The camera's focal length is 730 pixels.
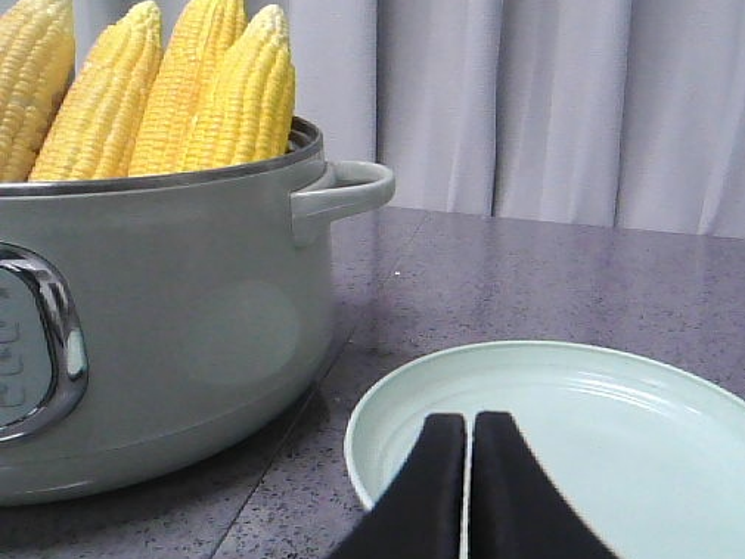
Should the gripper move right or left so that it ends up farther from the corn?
Right.

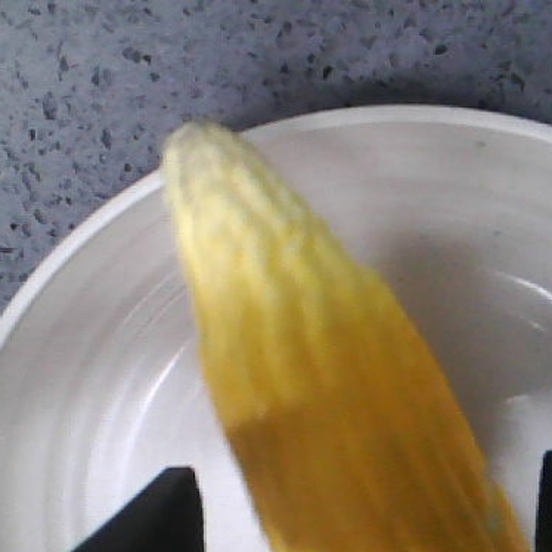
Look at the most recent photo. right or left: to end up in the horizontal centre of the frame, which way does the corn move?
Left.

